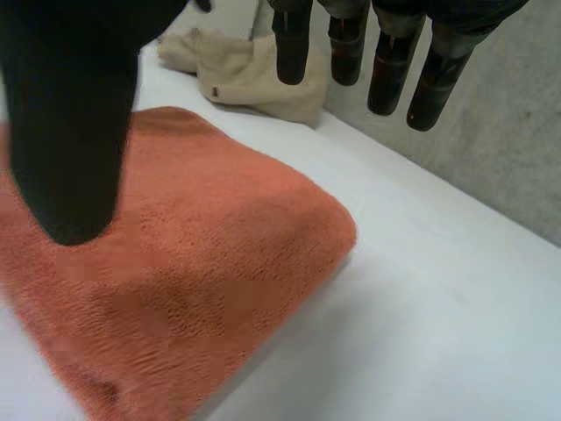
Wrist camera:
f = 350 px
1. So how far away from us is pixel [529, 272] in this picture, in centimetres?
Roughly 40.1 cm
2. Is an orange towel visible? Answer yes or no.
Yes
